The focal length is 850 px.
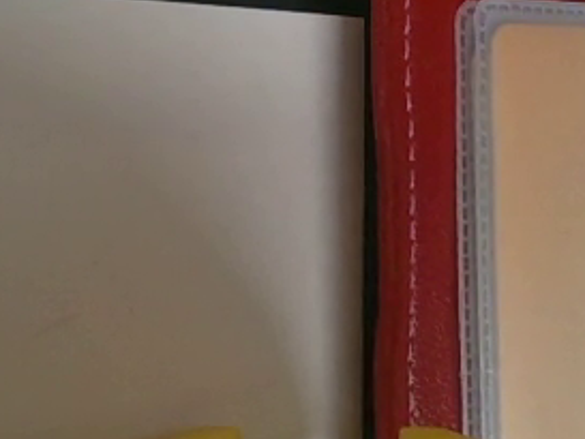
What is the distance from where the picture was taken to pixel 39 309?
0.274 ft

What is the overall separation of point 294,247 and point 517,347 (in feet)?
0.109

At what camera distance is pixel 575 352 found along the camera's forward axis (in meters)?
0.117

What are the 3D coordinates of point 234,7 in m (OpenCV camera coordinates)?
(-0.006, -0.023, 0.092)

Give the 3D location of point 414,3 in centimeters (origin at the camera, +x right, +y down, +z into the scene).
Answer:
(1.4, -2.6, 9.9)

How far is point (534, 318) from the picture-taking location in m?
0.111

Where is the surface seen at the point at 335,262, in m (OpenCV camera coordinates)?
(0.005, 0.005, 0.103)

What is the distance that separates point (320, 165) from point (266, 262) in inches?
0.51

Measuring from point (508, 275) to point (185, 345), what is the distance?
0.042 metres

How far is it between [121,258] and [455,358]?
43 mm

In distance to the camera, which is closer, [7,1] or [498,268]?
[7,1]

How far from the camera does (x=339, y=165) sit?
0.102 m

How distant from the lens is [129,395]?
0.090 metres

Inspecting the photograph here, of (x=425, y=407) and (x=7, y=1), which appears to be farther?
(x=425, y=407)

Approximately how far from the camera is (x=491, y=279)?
0.106 metres

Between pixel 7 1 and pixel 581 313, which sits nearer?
pixel 7 1

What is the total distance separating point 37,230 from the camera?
0.270 ft

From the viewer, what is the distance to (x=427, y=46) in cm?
10.0

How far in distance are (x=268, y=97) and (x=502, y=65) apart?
0.032 m

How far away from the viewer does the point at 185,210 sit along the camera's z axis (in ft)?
0.298
